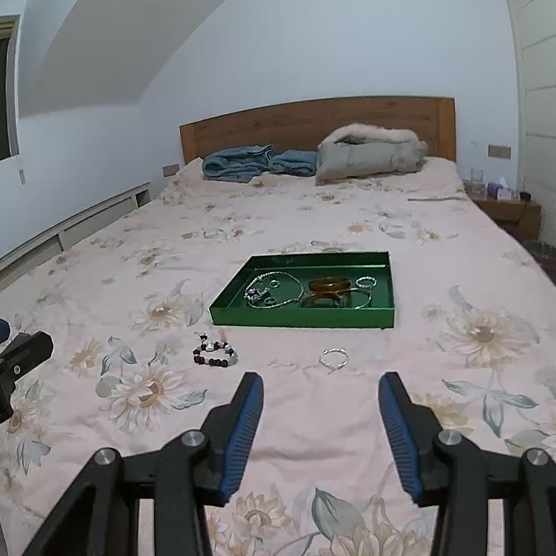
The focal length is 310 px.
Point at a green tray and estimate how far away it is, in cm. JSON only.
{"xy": [301, 317], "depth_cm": 47.2}
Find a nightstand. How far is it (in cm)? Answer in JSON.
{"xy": [507, 210], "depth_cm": 144.0}
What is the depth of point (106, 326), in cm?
51.6
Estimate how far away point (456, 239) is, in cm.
75.8
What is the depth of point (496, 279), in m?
0.55
